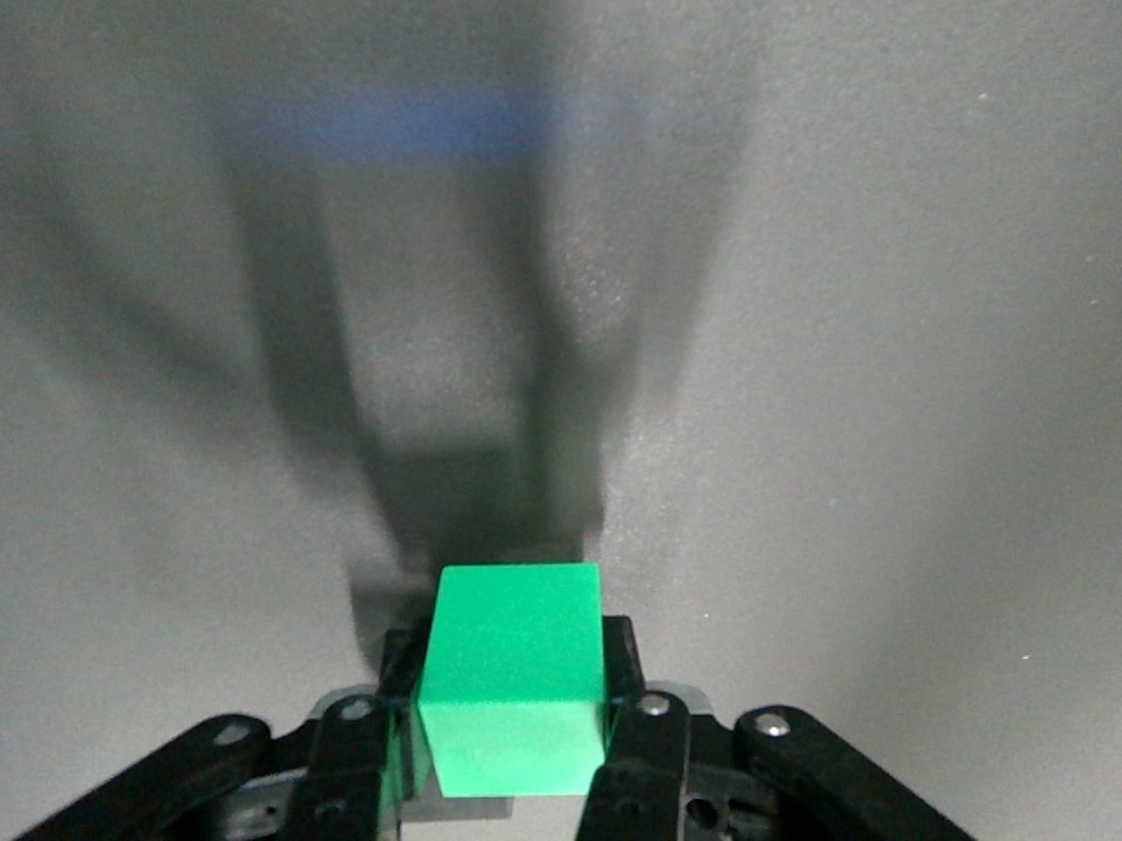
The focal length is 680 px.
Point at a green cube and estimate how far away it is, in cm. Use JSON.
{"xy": [514, 675], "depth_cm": 12.9}
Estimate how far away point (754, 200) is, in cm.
12.1
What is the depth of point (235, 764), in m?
0.10
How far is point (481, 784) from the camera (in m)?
0.14
